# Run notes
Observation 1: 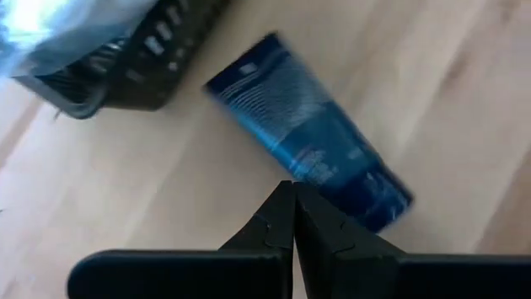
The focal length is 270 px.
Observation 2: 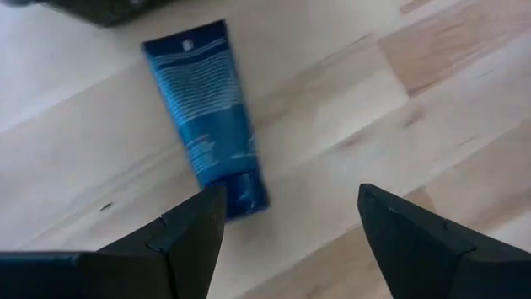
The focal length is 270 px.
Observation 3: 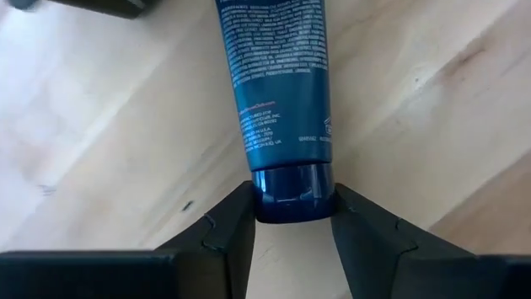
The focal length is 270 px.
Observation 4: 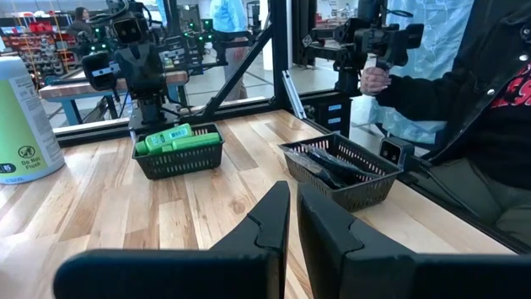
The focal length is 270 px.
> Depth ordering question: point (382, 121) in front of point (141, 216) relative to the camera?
No.
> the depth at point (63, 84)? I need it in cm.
165.2 cm.
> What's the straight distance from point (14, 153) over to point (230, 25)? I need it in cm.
178.7 cm.
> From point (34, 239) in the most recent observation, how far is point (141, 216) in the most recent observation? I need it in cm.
13.9 cm.
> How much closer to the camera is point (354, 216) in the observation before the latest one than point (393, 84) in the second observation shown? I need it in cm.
7.8 cm.
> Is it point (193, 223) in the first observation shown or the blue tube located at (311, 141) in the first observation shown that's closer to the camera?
The blue tube located at (311, 141) in the first observation shown.
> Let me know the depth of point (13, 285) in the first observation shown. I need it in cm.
14.4 cm.
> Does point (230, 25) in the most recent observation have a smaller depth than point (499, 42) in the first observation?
No.
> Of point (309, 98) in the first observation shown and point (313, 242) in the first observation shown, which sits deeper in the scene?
Point (309, 98) in the first observation shown.
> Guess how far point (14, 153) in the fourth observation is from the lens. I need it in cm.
48.6 cm.
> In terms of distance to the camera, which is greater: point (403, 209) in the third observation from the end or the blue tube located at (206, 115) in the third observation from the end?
The blue tube located at (206, 115) in the third observation from the end.
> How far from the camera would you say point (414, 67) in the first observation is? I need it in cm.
12.9 cm.
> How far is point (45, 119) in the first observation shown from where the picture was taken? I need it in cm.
15.6 cm.
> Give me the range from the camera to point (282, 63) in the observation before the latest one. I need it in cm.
9.3 cm.
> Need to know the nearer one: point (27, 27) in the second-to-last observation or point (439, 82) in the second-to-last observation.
Point (439, 82) in the second-to-last observation.
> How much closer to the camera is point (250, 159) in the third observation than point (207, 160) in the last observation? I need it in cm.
40.2 cm.
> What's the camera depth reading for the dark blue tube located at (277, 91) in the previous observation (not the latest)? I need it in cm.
9.3 cm.
